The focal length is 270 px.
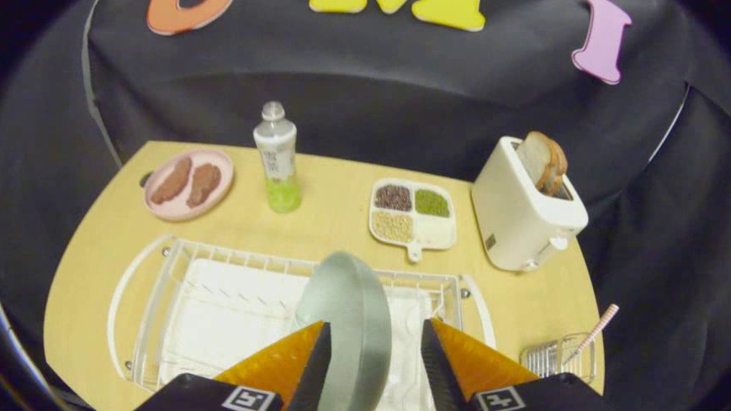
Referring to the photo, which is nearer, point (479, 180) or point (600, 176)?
point (479, 180)

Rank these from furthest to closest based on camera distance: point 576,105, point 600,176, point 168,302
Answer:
point 600,176 > point 576,105 > point 168,302

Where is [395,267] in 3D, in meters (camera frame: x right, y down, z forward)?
(0.048, 0.114, 0.420)

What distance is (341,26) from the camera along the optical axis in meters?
0.427

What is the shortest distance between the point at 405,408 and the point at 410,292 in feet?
0.652

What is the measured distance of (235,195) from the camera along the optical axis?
0.491 m

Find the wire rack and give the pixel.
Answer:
(170, 306)

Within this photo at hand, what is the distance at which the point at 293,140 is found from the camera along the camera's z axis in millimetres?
383

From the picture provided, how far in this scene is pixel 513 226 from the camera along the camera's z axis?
0.372m

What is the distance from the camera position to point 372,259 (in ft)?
1.398

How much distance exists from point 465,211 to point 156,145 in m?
0.852

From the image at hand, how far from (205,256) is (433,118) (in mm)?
554

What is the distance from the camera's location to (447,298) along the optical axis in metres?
0.365

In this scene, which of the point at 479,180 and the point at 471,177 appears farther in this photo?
the point at 471,177

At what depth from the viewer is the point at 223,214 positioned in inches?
17.63

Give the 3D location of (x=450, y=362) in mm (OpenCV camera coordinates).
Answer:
(35, 75, 90)

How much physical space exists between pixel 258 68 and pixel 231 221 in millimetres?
391

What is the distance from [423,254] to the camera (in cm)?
44.8
